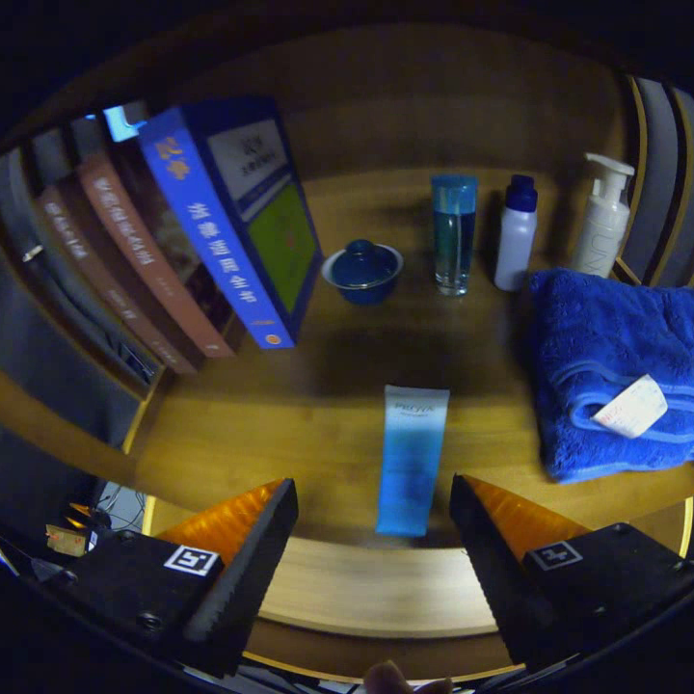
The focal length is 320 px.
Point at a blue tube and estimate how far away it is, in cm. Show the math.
Location: (416, 406)
Edges: (382, 460), (437, 464)
Size in the image = √((437 − 382)² + (464 − 460)²) = 55 px
True size ≈ 3.8 cm
Distance from the camera = focal length × true size ÷ size in the image = 320 × 3.8 ÷ 55 = 22.1 cm
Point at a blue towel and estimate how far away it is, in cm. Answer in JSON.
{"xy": [618, 331], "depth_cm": 17.5}
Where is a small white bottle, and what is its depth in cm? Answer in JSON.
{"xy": [519, 218], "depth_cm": 23.5}
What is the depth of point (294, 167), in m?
0.28
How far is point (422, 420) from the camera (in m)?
0.23
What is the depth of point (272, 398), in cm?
26.1
